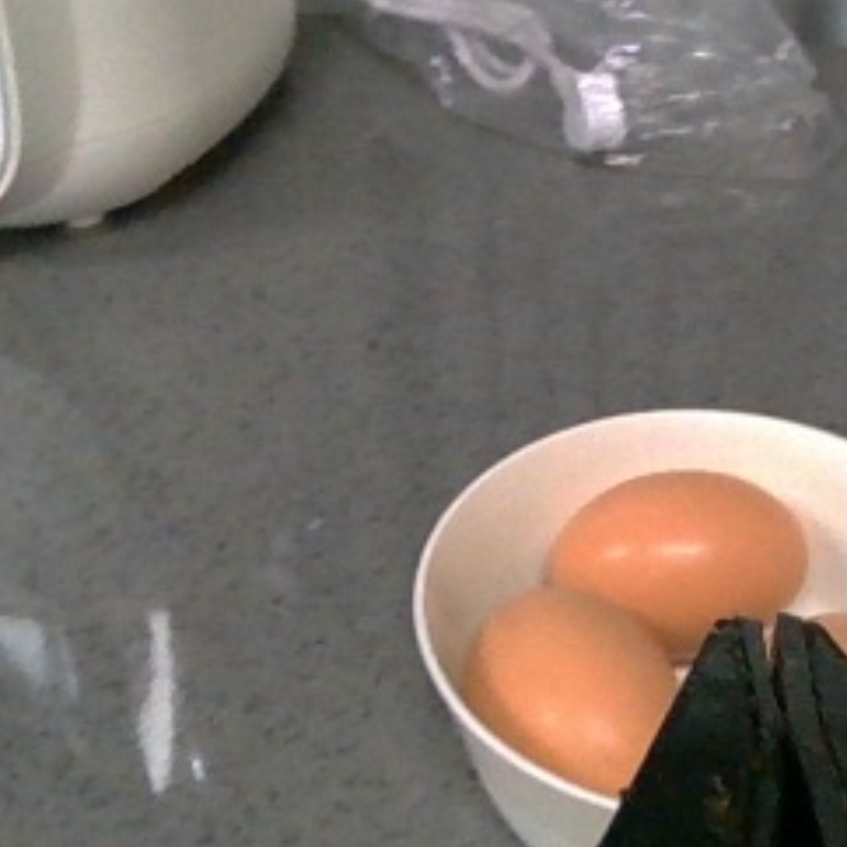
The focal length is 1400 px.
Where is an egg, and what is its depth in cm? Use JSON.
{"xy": [568, 680], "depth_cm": 26.2}
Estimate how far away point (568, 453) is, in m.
0.32
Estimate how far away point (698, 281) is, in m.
0.48
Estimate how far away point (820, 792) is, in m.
0.08
